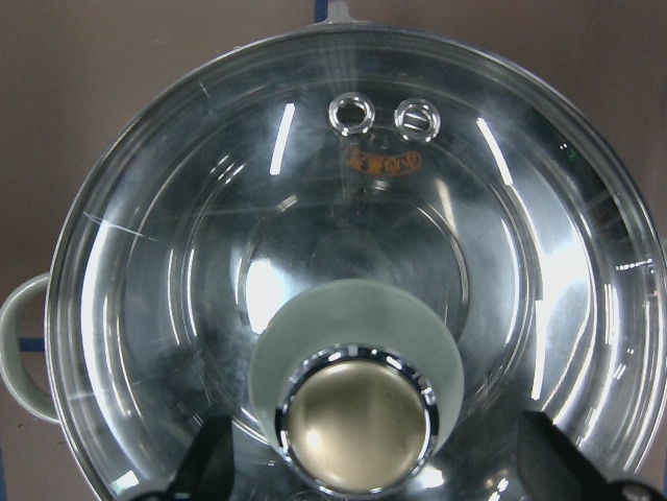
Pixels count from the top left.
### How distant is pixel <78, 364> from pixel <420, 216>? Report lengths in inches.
7.2 inches

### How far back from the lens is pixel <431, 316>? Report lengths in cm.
15.3 centimetres

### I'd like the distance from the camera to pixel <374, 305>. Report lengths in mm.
146 millimetres

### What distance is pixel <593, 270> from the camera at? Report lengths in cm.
19.9 centimetres

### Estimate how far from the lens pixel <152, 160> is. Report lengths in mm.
192 millimetres

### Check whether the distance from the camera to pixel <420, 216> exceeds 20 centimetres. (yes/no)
yes

